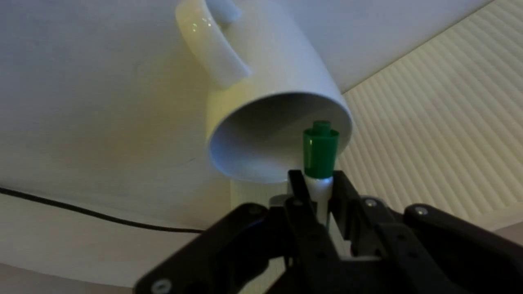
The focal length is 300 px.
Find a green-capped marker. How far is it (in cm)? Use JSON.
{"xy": [320, 136], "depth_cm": 14.8}
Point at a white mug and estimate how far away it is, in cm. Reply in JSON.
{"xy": [284, 87], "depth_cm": 14.2}
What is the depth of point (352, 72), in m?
0.275
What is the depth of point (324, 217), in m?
0.160
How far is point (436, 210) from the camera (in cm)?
12.0
